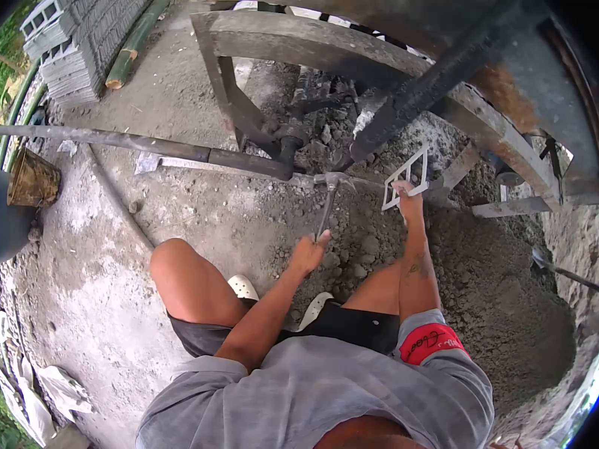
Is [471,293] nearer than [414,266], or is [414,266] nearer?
[414,266]

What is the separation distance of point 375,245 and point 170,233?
0.728 metres

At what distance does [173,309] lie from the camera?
36.9 cm

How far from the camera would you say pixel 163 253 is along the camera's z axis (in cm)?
37.2

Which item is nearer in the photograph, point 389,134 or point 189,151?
point 389,134

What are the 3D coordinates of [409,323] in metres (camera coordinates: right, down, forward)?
(0.198, 0.170, 0.346)

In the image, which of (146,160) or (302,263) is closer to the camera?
(302,263)

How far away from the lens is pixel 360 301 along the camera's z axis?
521mm

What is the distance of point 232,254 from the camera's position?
760 millimetres

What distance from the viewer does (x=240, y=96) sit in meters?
0.435

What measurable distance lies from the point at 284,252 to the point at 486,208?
0.873 m

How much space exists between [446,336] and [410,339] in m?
0.061

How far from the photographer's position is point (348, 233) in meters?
0.816

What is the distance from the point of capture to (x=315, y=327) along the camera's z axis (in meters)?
0.562

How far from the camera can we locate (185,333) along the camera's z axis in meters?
0.375

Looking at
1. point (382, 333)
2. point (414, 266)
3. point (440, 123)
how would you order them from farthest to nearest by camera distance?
point (440, 123), point (382, 333), point (414, 266)

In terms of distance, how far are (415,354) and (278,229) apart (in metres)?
0.600

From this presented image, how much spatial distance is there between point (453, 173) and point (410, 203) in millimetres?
418

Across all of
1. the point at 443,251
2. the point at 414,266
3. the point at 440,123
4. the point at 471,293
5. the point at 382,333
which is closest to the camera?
the point at 414,266

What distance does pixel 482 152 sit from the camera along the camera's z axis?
2.013ft

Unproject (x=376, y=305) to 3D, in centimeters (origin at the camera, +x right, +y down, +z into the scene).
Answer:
(18.3, 18.7, 49.7)

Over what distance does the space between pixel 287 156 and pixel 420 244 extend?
1.269ft

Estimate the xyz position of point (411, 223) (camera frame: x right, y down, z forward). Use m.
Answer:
(0.260, -0.006, 0.489)
